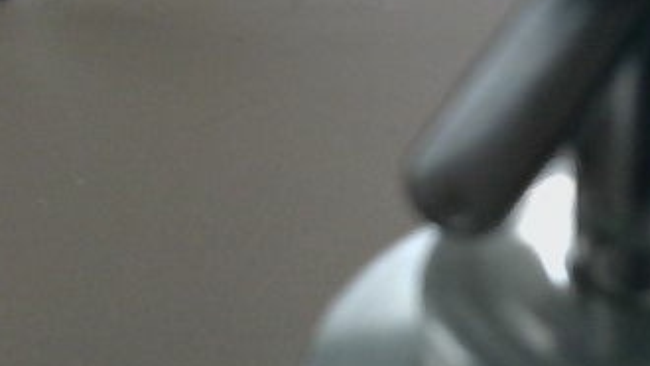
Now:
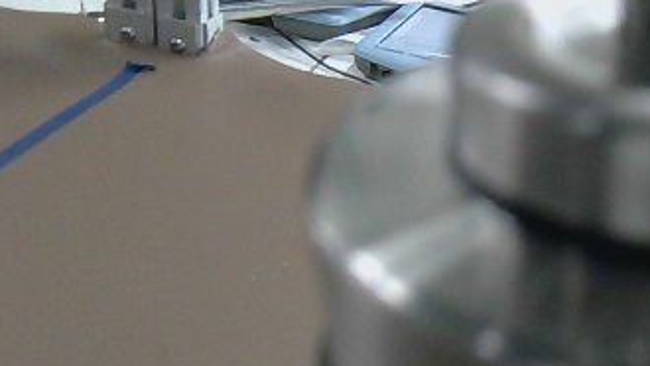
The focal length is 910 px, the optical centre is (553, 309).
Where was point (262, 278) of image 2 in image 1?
[56, 198]
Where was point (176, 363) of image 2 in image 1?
out of view
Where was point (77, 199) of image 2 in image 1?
out of view
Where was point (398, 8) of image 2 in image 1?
out of view
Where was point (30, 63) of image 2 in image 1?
out of view
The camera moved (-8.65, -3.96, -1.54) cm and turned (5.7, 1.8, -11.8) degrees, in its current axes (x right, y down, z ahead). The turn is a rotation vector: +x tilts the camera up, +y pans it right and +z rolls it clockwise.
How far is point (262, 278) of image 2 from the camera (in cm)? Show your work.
Same point in image 1: (56, 198)
Lens distortion: small
Without the rotation = (56, 198) rotated by (-5.7, -1.8, 11.8) degrees = (49, 185)
Disparity in x = 49 - 262 = -213 px
Pixels from centre = 49 - 553 = -504 px
Depth = (focal length · move right - pixels from centre · move ahead) / disparity = (910 · (-8.65) - (-504) · (-1.54)) / (-213) = (-7871.5 - 776.16) / (-213) = -8647.66 / (-213) = 40.6 cm
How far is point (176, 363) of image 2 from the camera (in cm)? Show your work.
Same point in image 1: out of view, so can't triangulate
Depth by eye ≈ 34.9 cm
